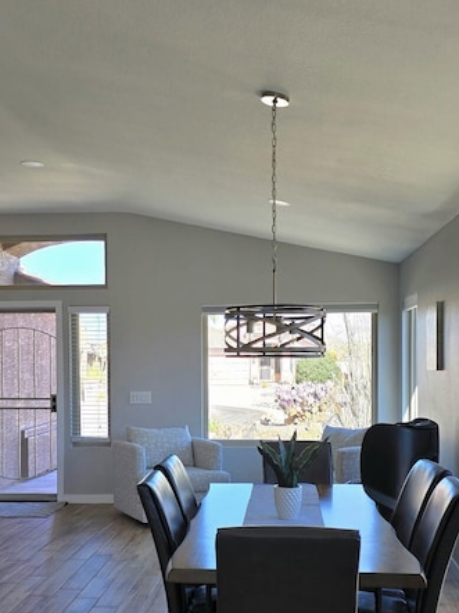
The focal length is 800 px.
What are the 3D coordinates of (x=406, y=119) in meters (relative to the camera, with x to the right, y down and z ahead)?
(0.81, -0.84, 3.75)

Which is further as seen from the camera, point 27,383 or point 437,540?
point 27,383

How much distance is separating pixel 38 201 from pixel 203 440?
2826mm

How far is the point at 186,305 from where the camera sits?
836cm

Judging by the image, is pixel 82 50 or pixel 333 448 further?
pixel 333 448

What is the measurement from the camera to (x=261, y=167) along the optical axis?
525cm

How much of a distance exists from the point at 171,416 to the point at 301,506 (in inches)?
177

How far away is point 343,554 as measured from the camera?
92.3 inches

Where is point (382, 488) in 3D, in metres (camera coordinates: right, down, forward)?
(1.13, 1.35, 5.82)

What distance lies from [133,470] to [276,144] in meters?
3.75

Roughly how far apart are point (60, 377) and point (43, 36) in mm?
5293

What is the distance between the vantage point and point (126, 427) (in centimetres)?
813

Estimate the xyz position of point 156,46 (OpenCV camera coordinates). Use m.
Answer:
(-0.30, -1.06, 3.39)

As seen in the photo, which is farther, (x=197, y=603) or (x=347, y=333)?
(x=347, y=333)

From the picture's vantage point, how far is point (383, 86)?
133 inches

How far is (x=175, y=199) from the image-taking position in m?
7.09

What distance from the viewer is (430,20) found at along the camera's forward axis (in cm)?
269

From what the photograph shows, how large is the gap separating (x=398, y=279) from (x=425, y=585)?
19.0 ft

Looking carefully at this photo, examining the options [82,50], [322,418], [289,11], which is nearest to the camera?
[289,11]

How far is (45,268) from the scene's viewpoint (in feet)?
27.8

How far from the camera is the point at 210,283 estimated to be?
8.35 meters

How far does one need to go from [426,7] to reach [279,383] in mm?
5854

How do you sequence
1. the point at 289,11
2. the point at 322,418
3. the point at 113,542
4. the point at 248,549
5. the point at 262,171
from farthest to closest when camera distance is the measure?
1. the point at 322,418
2. the point at 113,542
3. the point at 262,171
4. the point at 289,11
5. the point at 248,549
